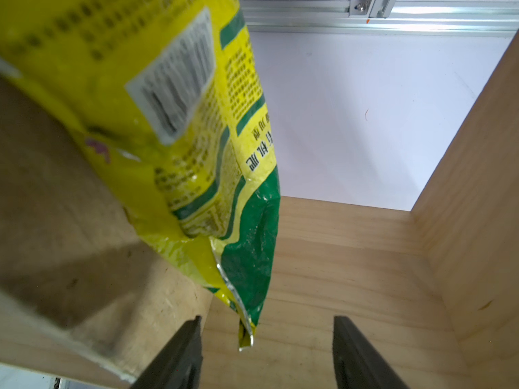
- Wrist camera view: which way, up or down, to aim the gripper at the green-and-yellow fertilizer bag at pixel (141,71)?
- up
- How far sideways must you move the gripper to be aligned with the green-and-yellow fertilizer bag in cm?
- 2.7cm to the left
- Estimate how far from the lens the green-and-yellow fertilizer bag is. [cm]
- 4.8cm
